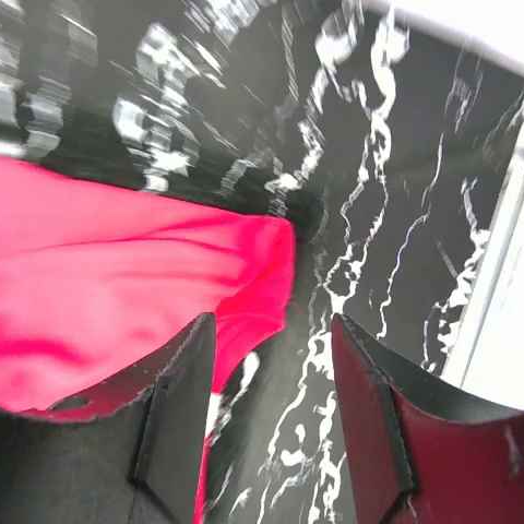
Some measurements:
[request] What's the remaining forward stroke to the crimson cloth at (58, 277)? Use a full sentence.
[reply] The crimson cloth lies ahead of the gripper tips, along the gripper axis, by 10.0 centimetres.
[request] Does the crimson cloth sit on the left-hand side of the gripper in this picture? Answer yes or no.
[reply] yes
